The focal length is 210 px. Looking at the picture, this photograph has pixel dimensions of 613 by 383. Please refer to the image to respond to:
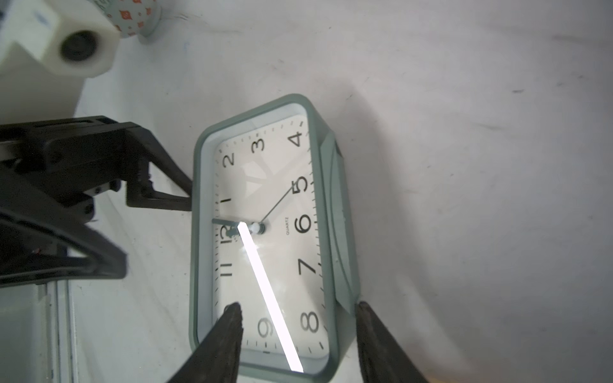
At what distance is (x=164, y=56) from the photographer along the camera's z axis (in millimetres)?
273

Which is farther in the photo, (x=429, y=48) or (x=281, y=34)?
(x=281, y=34)

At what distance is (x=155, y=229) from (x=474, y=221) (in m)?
0.27

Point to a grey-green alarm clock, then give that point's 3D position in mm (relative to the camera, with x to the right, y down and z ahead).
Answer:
[265, 231], at (-20, 23, 130)

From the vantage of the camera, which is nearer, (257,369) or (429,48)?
(257,369)

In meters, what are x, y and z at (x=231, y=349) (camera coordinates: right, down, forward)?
(-0.025, 0.054, 0.078)

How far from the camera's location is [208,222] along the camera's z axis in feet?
0.49

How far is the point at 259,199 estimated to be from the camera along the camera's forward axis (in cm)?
13.7

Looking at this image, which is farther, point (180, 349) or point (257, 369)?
point (180, 349)

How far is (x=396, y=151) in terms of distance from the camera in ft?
0.45

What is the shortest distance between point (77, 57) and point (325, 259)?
16.8 centimetres

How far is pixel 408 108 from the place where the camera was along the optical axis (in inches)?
5.40

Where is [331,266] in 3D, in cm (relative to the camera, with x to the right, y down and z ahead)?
(1.6, 3.5, 10.6)

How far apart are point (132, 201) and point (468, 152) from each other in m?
0.25

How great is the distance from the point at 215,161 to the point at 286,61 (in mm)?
102

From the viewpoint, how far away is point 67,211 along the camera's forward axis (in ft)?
0.35

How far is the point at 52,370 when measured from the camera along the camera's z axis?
10.55 inches

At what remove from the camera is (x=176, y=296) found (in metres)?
0.20
